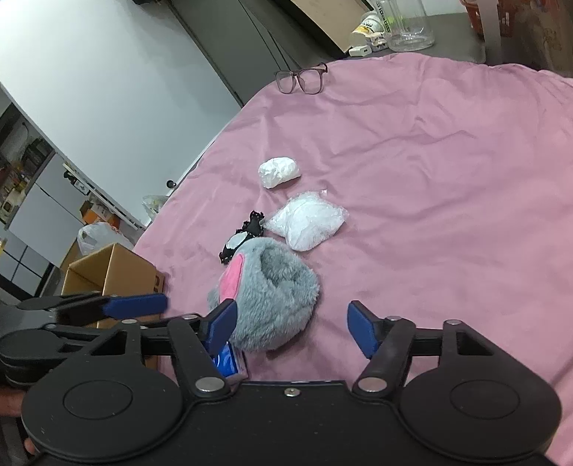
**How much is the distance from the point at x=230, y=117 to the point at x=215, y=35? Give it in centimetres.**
54.4 cm.

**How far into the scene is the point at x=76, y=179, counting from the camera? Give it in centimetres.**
124.5 cm.

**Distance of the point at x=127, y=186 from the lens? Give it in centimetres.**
123.1 cm.

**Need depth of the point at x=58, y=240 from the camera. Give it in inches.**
73.5 in.

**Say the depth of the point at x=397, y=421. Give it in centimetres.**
4.2 cm.

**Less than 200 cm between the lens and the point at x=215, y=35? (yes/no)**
Yes.

